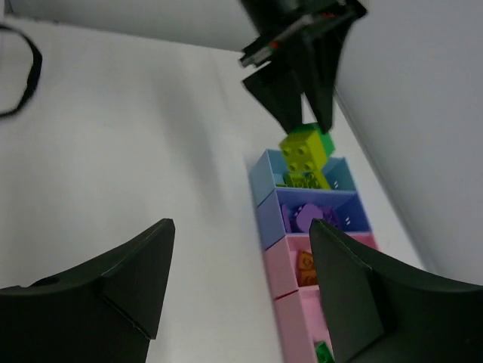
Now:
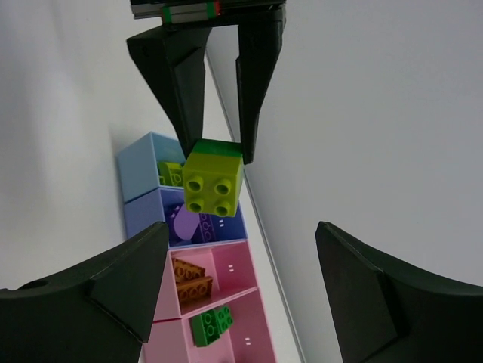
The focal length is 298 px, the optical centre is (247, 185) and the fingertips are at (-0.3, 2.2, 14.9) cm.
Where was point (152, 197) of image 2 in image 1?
[271, 198]
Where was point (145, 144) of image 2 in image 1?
[264, 158]
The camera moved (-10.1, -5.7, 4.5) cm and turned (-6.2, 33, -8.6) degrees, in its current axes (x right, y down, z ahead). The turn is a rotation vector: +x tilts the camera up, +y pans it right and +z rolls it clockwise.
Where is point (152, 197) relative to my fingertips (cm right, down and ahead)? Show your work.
Match in image 1: (271, 198)
Lens distortion: small
Without the rotation = (271, 198) rotated by (6.2, -33, 8.6) degrees = (86, 154)
Shift in x = 86 - 152 = -66 px
Pixels from centre = 86 - 247 = -161 px
Depth = (focal length * move right - pixels from centre * move ahead) / shift = (298 * (-10.1) - (-161) * 4.5) / (-66) = (-3009.8 - (-724.5)) / (-66) = -2285.3 / (-66) = 34.6 cm
Right of the camera = (x - centre x) * depth / focal length = (152 - 247) * 34.6 / 298 = -11.0 cm
Down from the camera = (y - centre y) * depth / focal length = (197 - 185) * 34.6 / 298 = 1.4 cm
From the fingertips = (right, down, depth) - fingertips = (-11.0, 1.4, 34.6) - (-0.3, 2.2, 14.9) = (-10.7, -0.8, 19.7) cm
Between the fingers? no
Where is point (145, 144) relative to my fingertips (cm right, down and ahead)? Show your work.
Match in image 1: (264, 158)
Lens distortion: small
Without the rotation = (264, 158) rotated by (6.2, -33, 8.6) degrees = (84, 106)
Shift in x = 84 - 145 = -61 px
Pixels from centre = 84 - 247 = -163 px
Depth = (focal length * move right - pixels from centre * move ahead) / shift = (298 * (-10.1) - (-163) * 4.5) / (-61) = (-3009.8 - (-733.5)) / (-61) = -2276.3 / (-61) = 37.3 cm
Right of the camera = (x - centre x) * depth / focal length = (145 - 247) * 37.3 / 298 = -12.8 cm
Down from the camera = (y - centre y) * depth / focal length = (144 - 185) * 37.3 / 298 = -5.1 cm
From the fingertips = (right, down, depth) - fingertips = (-12.8, -5.1, 37.3) - (-0.3, 2.2, 14.9) = (-12.5, -7.3, 22.4) cm
Between the fingers? no
